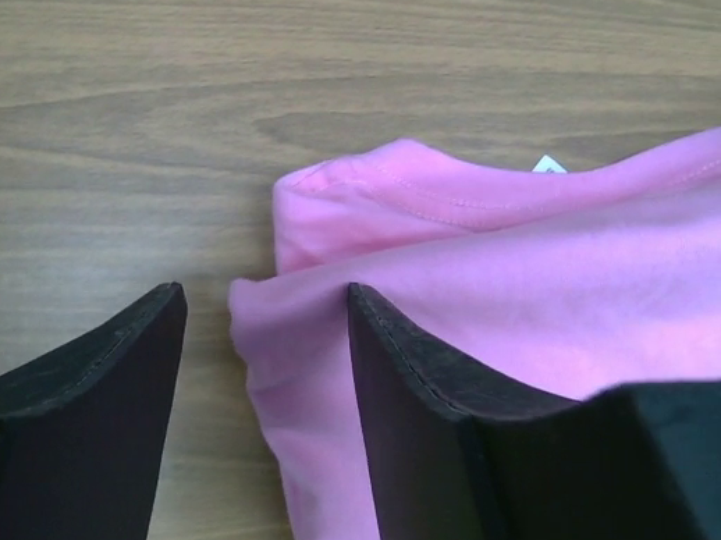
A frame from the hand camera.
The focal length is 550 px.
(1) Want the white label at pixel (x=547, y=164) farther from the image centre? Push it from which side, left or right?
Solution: left
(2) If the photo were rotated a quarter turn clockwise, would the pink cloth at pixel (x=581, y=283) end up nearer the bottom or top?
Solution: bottom
